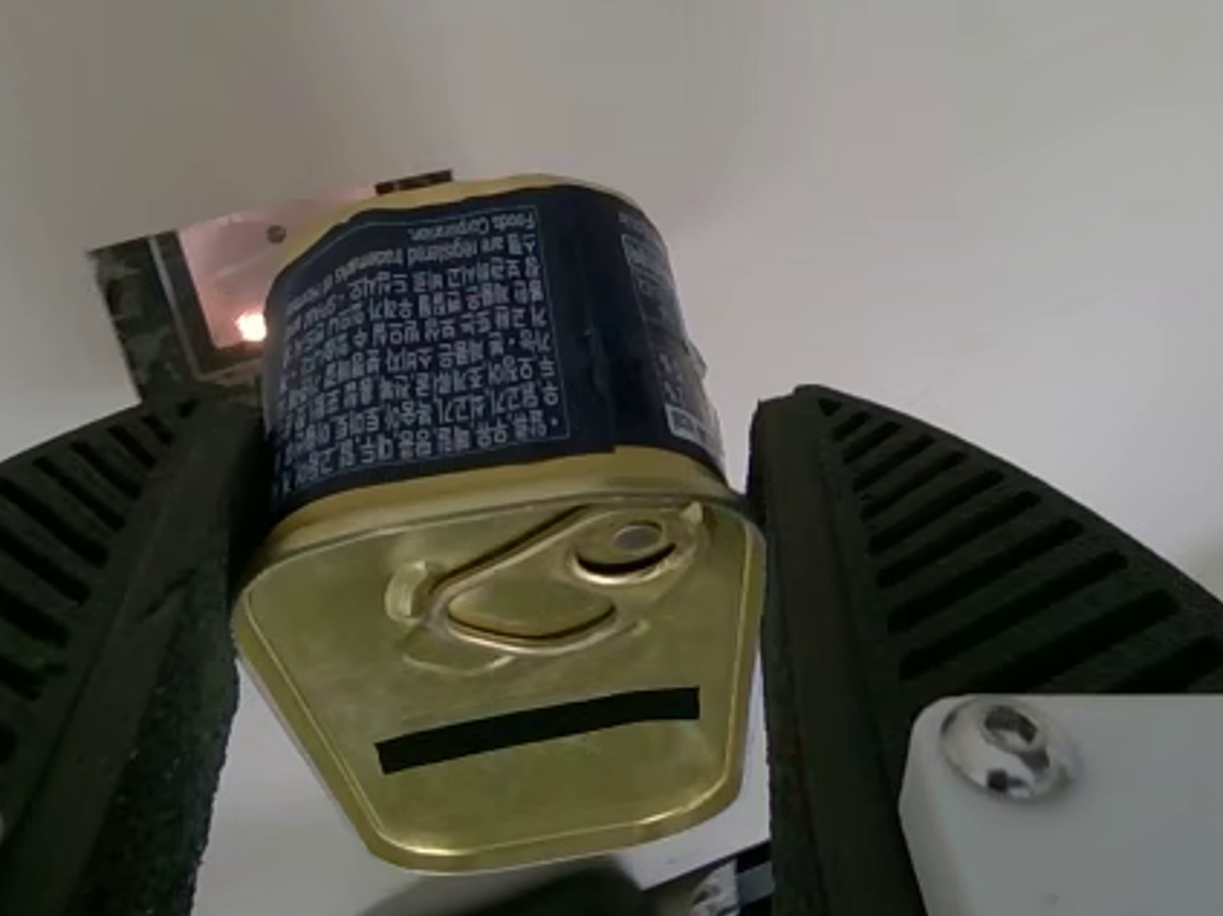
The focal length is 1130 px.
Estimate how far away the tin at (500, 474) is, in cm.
13.8
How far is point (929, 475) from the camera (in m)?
0.106
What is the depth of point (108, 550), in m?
0.097
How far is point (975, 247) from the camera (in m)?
0.269
